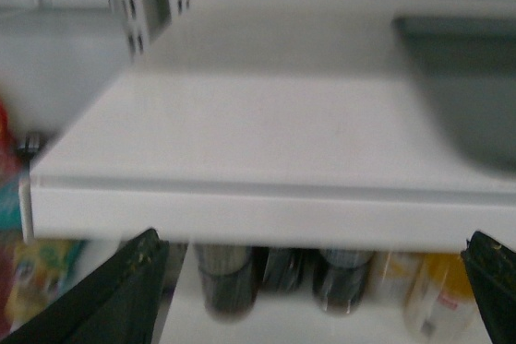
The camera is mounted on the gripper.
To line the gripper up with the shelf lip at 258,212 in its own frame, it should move 2 centimetres left and 6 centimetres down.
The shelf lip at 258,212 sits 11 centimetres from the gripper's fingertips.
